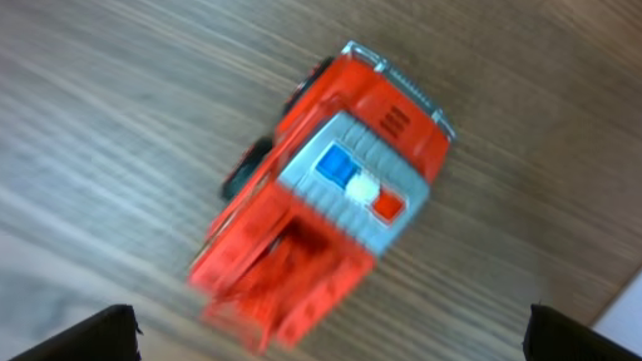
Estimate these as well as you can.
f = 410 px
Q: which of the point at (241, 33) and the truck at (332, 193) does the camera see from farther away
A: point at (241, 33)
Q: does the point at (335, 256) sit closer to the lens than the point at (92, 172) does
Answer yes or no.
A: Yes.
